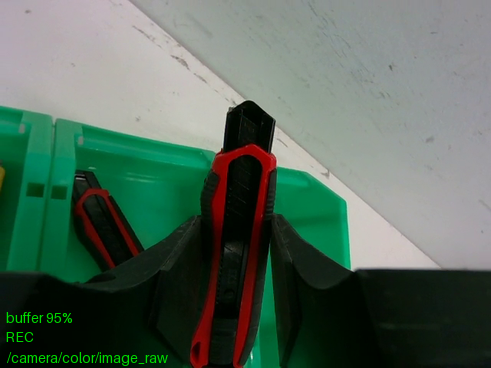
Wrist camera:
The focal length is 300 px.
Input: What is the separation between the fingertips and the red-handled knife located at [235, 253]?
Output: 22 mm
